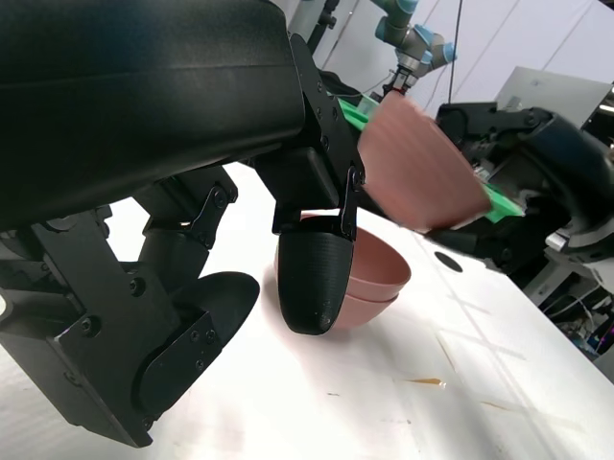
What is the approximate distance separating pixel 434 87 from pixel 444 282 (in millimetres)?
1768

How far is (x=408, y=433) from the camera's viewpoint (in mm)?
279

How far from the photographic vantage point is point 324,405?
0.26m

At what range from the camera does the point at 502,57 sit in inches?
83.42

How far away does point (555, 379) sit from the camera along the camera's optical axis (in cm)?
47.5

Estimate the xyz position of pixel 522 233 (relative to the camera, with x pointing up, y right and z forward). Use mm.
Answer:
(-2, 138, 248)

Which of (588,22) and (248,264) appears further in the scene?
(588,22)

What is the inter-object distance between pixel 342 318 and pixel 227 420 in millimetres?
114

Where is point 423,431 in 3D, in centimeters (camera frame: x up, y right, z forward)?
(-15.4, 8.5, 28.7)

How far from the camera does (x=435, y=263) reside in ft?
2.12

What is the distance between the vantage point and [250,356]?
0.27 meters

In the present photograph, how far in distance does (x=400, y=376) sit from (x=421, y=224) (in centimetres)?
14.7

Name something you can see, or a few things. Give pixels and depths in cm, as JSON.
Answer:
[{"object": "held bowl", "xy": [422, 173], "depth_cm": 24.6}]

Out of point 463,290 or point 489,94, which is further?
point 489,94

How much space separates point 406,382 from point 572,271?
1.30 m

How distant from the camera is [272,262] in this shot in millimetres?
396

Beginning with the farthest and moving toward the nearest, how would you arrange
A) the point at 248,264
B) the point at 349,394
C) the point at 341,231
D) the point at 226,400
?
the point at 248,264 → the point at 349,394 → the point at 226,400 → the point at 341,231

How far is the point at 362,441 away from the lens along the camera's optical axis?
0.829ft
